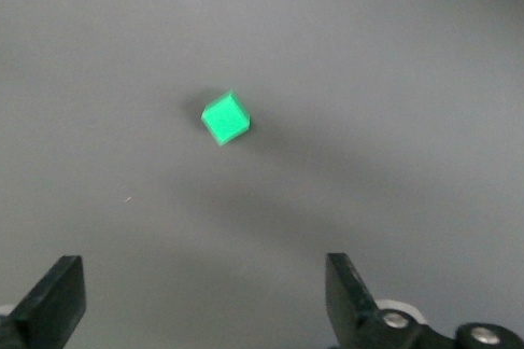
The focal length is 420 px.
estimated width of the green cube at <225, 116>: 1.7 in
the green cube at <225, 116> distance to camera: 16.9 in
